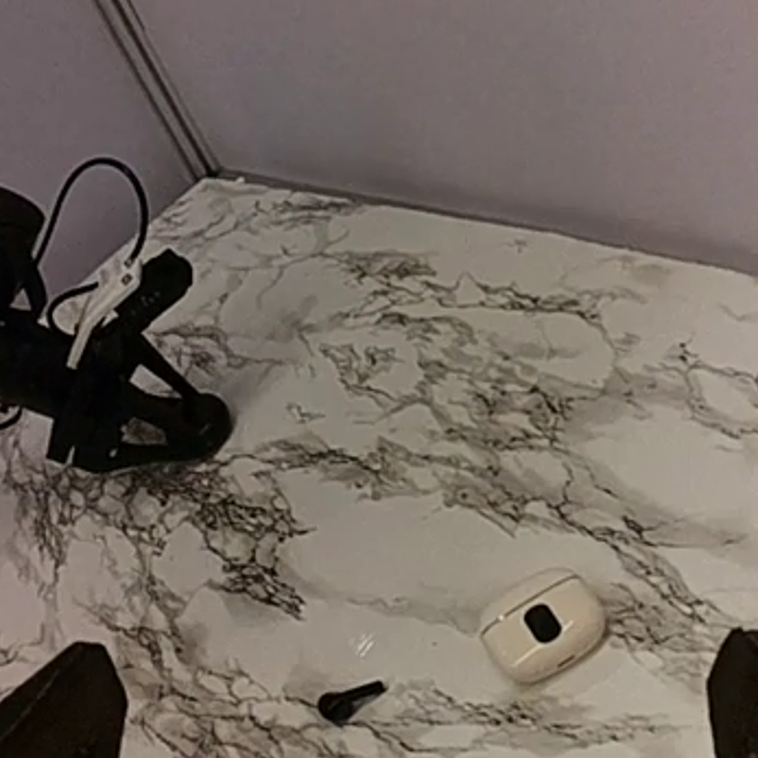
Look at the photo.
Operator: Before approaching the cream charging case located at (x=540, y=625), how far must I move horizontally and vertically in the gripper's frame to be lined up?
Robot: Right 0.055 meters, down 0.166 meters
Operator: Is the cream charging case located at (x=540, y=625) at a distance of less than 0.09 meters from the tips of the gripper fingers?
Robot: No
